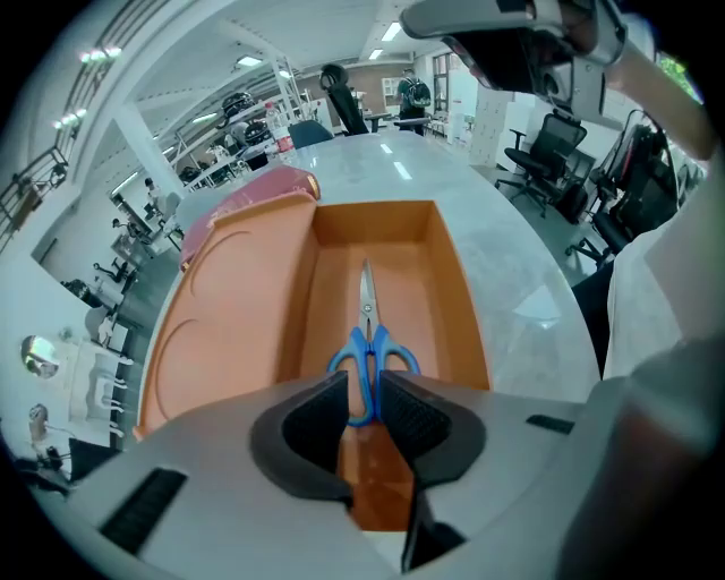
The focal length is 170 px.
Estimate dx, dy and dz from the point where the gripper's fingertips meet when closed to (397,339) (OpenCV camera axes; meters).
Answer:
(0.022, -0.007, 0.036)

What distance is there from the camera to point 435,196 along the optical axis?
0.846 feet

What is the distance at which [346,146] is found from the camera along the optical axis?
1.678 feet

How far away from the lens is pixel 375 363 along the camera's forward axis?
0.436ft

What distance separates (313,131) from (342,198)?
133.1cm

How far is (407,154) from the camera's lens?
388mm

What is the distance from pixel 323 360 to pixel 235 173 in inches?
147.39

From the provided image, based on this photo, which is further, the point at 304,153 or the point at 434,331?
the point at 304,153

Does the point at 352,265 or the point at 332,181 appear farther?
the point at 332,181

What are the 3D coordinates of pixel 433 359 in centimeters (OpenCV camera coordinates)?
(5.9, 6.1, 13.3)

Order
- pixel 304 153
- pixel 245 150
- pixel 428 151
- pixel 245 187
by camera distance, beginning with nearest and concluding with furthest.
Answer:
pixel 245 187, pixel 428 151, pixel 304 153, pixel 245 150

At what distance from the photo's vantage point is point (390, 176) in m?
0.320

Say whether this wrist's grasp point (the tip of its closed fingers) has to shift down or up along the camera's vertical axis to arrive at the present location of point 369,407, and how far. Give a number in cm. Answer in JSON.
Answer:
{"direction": "down", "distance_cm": 4.1}

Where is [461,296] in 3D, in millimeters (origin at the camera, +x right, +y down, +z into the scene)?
(72, 7, 115)

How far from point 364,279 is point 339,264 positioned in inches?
1.50

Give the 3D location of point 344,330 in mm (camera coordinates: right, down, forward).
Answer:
(-17, 40, 155)

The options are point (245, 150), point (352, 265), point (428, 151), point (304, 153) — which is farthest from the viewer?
point (245, 150)

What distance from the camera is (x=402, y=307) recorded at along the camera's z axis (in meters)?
0.161

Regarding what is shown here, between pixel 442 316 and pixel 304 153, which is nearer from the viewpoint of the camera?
pixel 442 316

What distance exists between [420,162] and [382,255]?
0.327 meters

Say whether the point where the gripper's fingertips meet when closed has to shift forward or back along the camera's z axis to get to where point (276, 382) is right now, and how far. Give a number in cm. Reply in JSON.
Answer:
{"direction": "back", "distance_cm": 2.4}

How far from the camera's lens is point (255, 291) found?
0.376 ft

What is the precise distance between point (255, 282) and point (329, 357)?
0.288 ft

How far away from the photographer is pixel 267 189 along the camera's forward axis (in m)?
0.273

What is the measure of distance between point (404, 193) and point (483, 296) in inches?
8.60

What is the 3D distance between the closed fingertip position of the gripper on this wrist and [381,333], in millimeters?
36

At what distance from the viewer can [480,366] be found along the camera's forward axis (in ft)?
0.280
